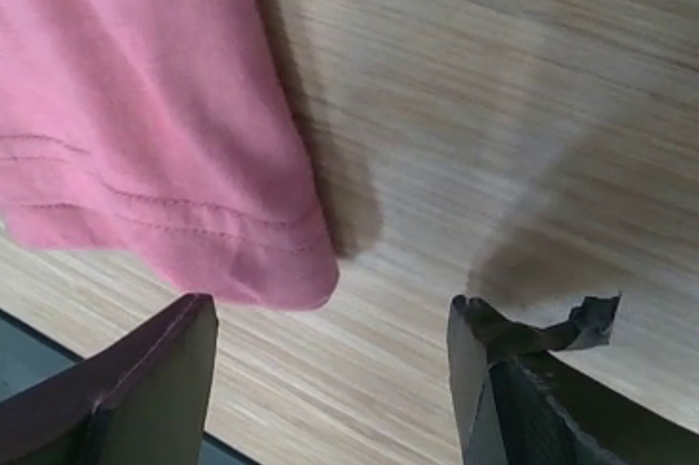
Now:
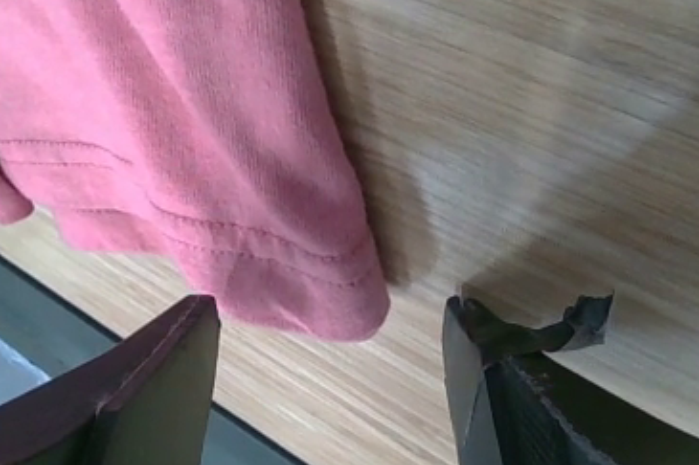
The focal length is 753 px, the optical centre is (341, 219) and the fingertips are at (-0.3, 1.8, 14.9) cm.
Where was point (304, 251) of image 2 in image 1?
[255, 220]
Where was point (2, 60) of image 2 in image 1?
out of view
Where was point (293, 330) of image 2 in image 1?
[246, 301]
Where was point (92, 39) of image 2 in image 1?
[46, 23]
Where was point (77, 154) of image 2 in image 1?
[28, 147]
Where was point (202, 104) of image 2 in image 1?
[156, 75]
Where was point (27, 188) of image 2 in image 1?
out of view
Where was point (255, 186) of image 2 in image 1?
[207, 157]
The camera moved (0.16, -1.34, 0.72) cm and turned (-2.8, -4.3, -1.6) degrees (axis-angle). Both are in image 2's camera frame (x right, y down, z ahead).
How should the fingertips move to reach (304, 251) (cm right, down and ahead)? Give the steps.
Match in image 1: (255, 220)
Lens distortion: small
Without the rotation = (255, 220) rotated by (2.8, 4.3, 1.6) degrees = (312, 182)
Parallax in y = 182 − 251 = -69 px
Pixels from centre = 182 − 219 = -37 px
Depth = (focal length × move down − pixels from centre × move ahead) ÷ parallax = (753 × (-1.34) − (-37) × 0.72) ÷ (-69) = (-1009.02 − (-26.64)) ÷ (-69) = -982.38 ÷ (-69) = 14.2 cm
Right of the camera = (x − centre x) × depth ÷ focal length = (304 − 341) × 14.2 ÷ 753 = -0.7 cm
Down from the camera = (y − centre y) × depth ÷ focal length = (251 − 219) × 14.2 ÷ 753 = 0.6 cm
Offset = (right, down, depth) − fingertips = (-0.7, 0.6, 14.2) − (-0.3, 1.8, 14.9) = (-0.4, -1.2, -0.7) cm
Is that point where the fingertips would close? maybe
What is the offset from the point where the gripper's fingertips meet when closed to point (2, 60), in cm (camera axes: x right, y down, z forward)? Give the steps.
Match in image 1: out of view, so can't triangulate
Estimated depth ≈ 17.7 cm
Right of the camera = (x − centre x) × depth ÷ focal length = (2 − 341) × 17.7 ÷ 753 = -8.0 cm
Down from the camera = (y − centre y) × depth ÷ focal length = (60 − 219) × 17.7 ÷ 753 = -3.7 cm
Offset = (right, down, depth) − fingertips = (-8.0, -3.7, 17.7) − (-0.3, 1.8, 14.9) = (-7.7, -5.5, 2.8) cm
Is that point where the fingertips would close? no
